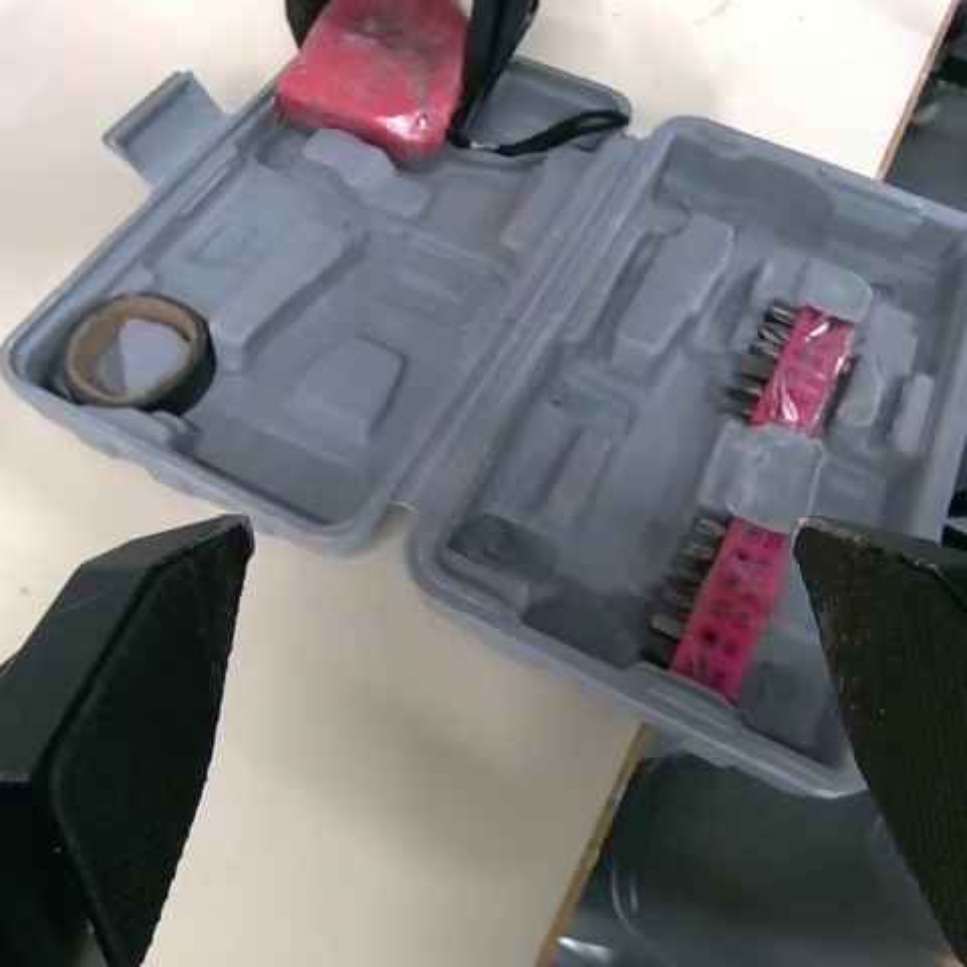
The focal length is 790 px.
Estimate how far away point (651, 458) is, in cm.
22.3
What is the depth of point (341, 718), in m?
0.190
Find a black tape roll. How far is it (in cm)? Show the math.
Location: (184, 383)
Edge pixels: (66, 343), (214, 359)
Span in pixels = sqrt((214 - 66)**2 + (359 - 343)**2) = 149 px
True span ~ 4.3 cm
Distance from the camera = focal length * true span / span in pixels = 790 * 4.3 / 149 = 22.8 cm
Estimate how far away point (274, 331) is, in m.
0.237
